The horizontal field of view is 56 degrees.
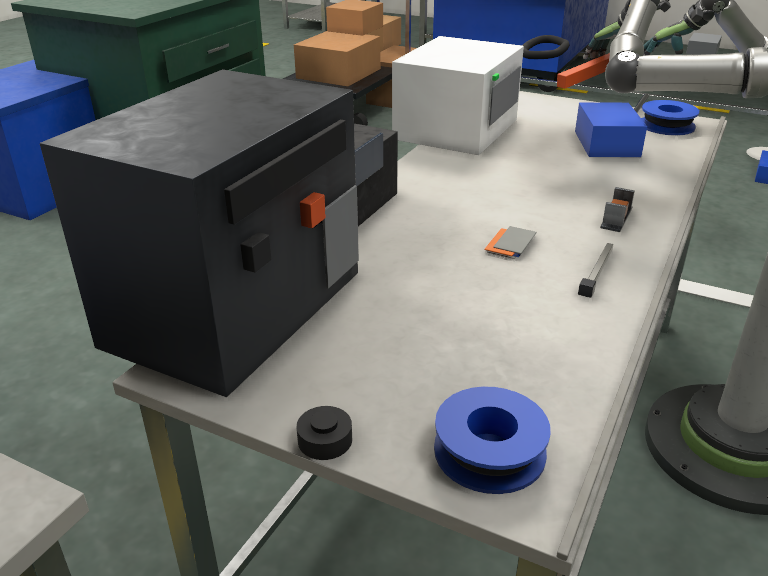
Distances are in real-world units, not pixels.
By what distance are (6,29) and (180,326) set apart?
24.604 ft

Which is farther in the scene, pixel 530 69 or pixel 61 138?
pixel 530 69

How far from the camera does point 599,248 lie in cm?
174.1

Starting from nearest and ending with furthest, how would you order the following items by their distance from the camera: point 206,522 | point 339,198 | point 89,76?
1. point 339,198
2. point 206,522
3. point 89,76

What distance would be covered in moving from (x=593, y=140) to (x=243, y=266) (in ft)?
4.458

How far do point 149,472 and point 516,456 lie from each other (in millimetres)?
1549

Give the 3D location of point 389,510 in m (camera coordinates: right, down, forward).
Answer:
(0.016, 0.657, 2.148)

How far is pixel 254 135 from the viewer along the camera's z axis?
1.214 m

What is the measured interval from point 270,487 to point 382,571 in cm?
45.5

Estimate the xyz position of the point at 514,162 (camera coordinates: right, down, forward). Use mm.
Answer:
(393, -378, 2190)

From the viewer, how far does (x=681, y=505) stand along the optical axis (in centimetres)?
215.9

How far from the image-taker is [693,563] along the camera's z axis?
6.525ft

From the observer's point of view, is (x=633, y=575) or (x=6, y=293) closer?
(x=633, y=575)

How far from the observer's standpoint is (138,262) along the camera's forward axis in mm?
1220

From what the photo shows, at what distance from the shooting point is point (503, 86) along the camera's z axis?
224.7cm

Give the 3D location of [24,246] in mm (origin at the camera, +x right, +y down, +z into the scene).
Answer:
(-1738, -201, 3518)

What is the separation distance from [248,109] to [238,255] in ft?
0.962

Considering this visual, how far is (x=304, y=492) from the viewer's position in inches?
80.12

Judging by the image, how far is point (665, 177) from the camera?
2.092m

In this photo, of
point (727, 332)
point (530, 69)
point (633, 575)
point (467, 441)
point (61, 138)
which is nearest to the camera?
point (467, 441)

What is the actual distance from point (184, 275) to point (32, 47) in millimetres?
3409

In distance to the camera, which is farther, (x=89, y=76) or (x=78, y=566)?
(x=89, y=76)

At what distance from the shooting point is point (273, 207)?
127.4cm
